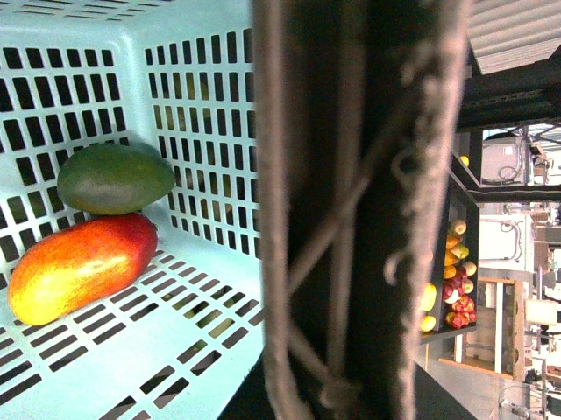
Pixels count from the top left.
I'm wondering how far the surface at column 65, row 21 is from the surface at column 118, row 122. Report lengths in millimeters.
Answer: 68
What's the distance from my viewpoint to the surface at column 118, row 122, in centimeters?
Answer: 25.9
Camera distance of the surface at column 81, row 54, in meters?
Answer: 0.236
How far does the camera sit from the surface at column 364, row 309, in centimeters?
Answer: 5.9
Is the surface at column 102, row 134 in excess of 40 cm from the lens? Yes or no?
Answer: No
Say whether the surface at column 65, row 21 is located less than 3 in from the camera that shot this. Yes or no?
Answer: No
